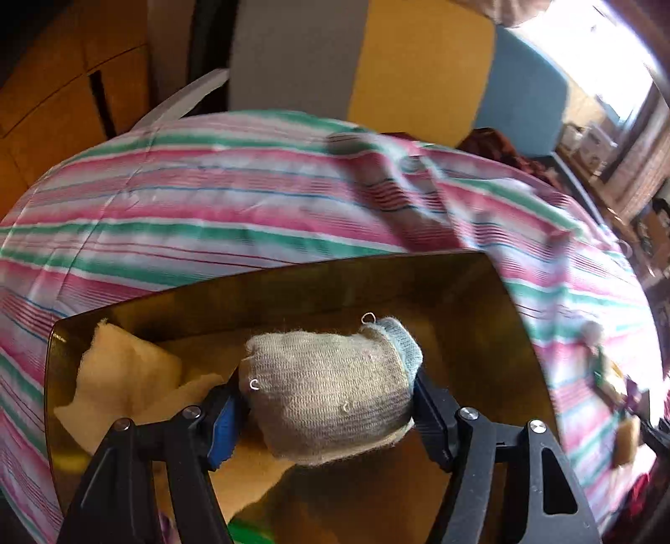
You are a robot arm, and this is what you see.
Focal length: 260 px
- Range to the point at (423, 221)?
- 7.4in
- Range to the point at (438, 279)?
- 5.9in
- Range to the point at (346, 172)?
- 9.0in
- Range to the point at (362, 348)?
- 4.0in
- Range to the point at (433, 154)?
- 12.9in
- Range to the point at (133, 329)?
- 4.4in
